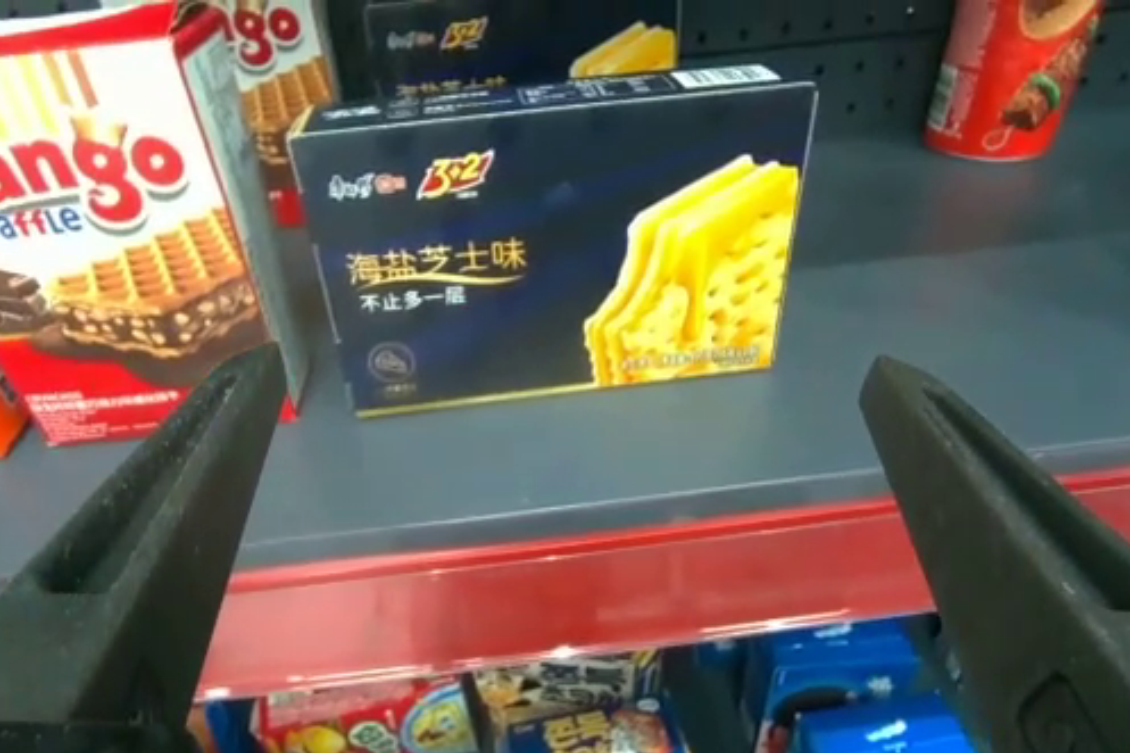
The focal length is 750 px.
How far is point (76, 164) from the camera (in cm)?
19.6
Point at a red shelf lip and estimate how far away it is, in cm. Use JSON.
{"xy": [360, 617], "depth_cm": 21.8}
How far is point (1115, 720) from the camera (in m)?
0.071
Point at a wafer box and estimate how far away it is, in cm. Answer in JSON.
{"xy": [46, 133], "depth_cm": 19.1}
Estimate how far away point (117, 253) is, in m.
0.209
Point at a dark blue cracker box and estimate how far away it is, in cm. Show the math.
Pixel: (446, 44)
Endpoints: (367, 47), (676, 47)
Size in the image = 676 − 367 = 309 px
Real size ≈ 15.4 cm
Depth = focal length × real size ÷ size in the image = 750 × 15.4 ÷ 309 = 37.4 cm
